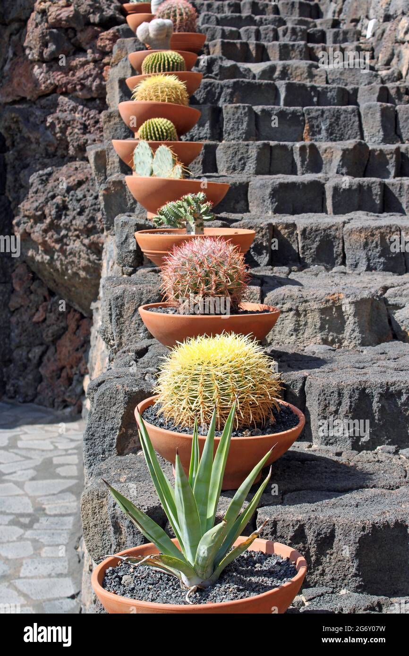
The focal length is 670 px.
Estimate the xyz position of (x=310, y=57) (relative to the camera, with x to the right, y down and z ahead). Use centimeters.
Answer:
(114, -291, 723)

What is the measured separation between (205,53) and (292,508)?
6.04 meters

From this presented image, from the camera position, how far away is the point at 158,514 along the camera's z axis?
91.0 inches

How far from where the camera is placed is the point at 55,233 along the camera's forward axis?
766 cm

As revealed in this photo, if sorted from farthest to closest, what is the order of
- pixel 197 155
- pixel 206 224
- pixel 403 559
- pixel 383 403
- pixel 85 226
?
pixel 85 226 > pixel 197 155 > pixel 206 224 > pixel 383 403 > pixel 403 559

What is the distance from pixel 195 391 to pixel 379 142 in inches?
178

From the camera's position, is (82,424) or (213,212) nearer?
(213,212)

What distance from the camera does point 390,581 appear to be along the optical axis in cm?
227

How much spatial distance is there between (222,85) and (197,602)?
5.52 meters

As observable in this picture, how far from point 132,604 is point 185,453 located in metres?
0.73

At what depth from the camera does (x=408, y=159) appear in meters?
5.84

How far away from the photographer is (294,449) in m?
2.90

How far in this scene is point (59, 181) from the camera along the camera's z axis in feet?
25.0

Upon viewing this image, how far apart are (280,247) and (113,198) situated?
1.46m

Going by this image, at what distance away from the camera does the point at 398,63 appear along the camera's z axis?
271 inches

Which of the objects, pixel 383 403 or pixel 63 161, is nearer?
pixel 383 403

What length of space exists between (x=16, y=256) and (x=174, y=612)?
7.44 metres

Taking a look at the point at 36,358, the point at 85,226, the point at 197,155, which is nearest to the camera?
the point at 197,155

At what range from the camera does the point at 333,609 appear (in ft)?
6.88

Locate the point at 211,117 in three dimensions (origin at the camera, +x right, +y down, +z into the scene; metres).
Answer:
(0.07, -1.92, 6.13)

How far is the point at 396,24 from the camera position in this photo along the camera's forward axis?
6875mm

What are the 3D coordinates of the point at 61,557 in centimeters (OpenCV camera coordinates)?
(-109, 174, 510)

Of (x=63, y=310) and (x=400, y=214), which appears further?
(x=63, y=310)
